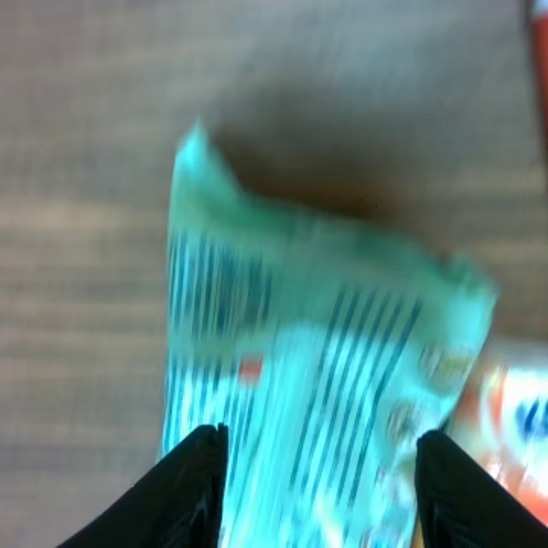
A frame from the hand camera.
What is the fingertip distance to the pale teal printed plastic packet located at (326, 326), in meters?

0.026

